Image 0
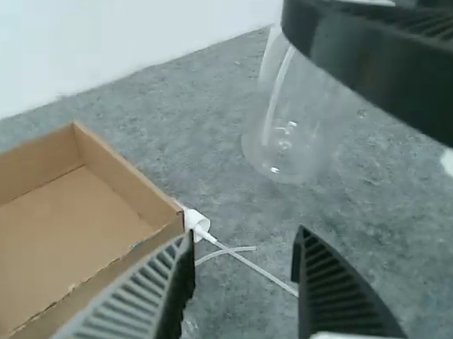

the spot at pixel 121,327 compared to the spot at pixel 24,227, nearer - The spot at pixel 121,327.
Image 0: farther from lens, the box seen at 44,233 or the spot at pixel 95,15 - The spot at pixel 95,15.
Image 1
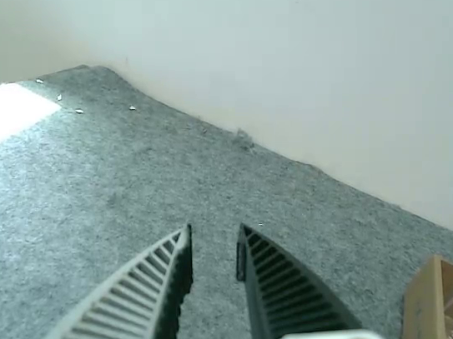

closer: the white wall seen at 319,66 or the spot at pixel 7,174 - The spot at pixel 7,174.
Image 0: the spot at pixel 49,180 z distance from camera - 40.9 cm.
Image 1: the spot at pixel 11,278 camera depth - 23.7 cm.
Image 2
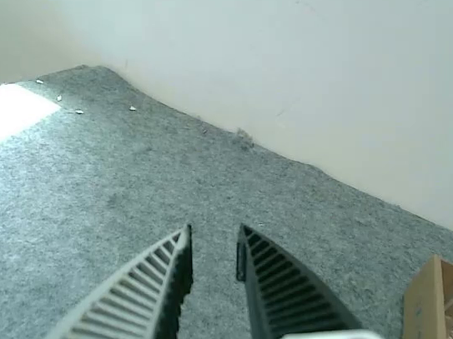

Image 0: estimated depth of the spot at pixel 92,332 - 8.2 cm.
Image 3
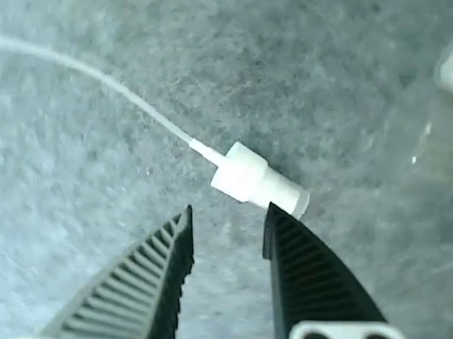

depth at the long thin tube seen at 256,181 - 16.1 cm.
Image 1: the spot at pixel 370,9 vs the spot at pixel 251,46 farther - The spot at pixel 251,46.
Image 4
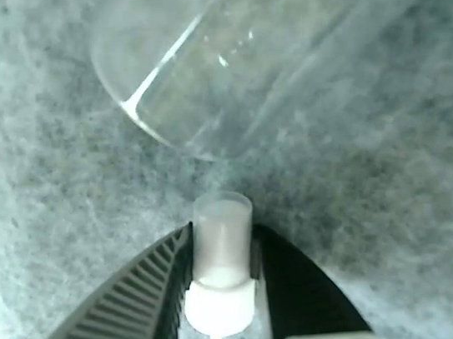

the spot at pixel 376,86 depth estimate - 10.1 cm.
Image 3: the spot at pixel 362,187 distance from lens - 17.6 cm.
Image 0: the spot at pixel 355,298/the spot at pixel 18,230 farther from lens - The spot at pixel 18,230.
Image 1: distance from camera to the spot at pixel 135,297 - 9.4 cm.
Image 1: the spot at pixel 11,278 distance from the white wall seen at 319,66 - 37.0 cm.
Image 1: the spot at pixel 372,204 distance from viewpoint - 36.0 cm.
